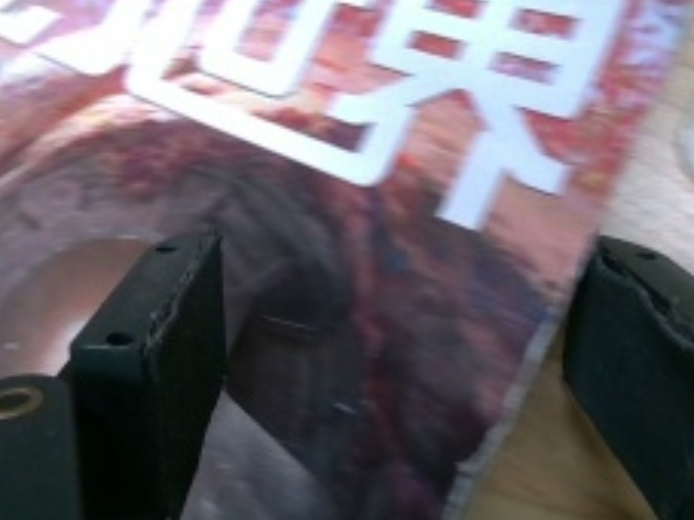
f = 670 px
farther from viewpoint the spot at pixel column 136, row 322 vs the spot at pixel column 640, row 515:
The spot at pixel column 640, row 515.
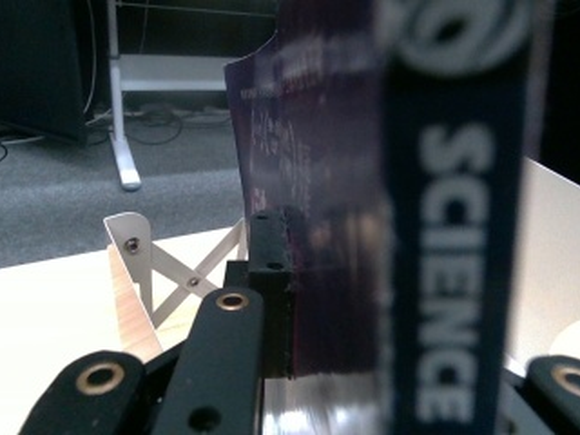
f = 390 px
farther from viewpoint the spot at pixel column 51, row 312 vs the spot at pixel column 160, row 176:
The spot at pixel column 160, row 176.
